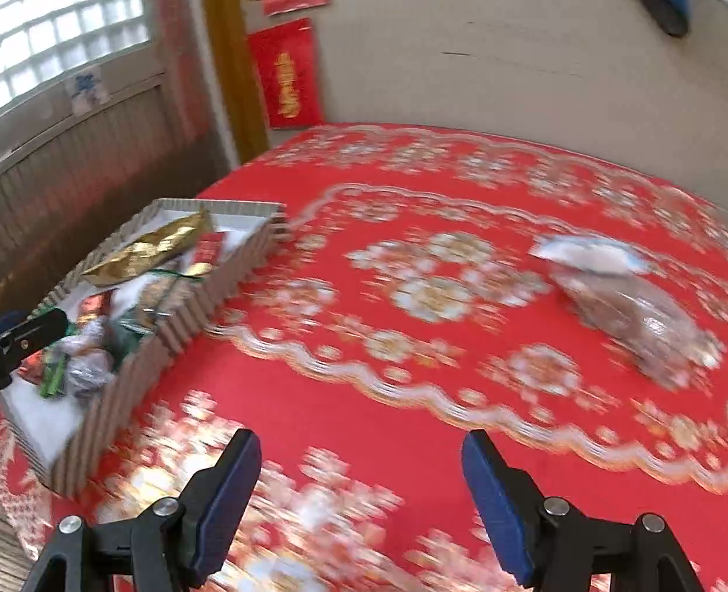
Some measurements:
1. For this image, determine the depth of the red patterned tabletop @ (377, 429).
[A] 20.2 cm
[B] 37.4 cm
[A]
2. How far off is the spot at pixel (215, 317) from whoever took this picture?
[A] 15.4 cm
[B] 28.8 cm
[B]
3. In three-dimensional space, how far apart are the spot at pixel (409, 208) and the red patterned tabletop @ (377, 429)?
[A] 26.3 cm
[B] 18.4 cm
[A]
4. With the spot at pixel (397, 468) as zero, what's the depth of the spot at pixel (294, 291)?
[A] 11.9 cm
[B] 8.0 cm
[C] 17.7 cm
[A]
5. Tell me the distance from the camera to the spot at pixel (155, 286).
[A] 27.8 cm
[B] 56.0 cm
[A]
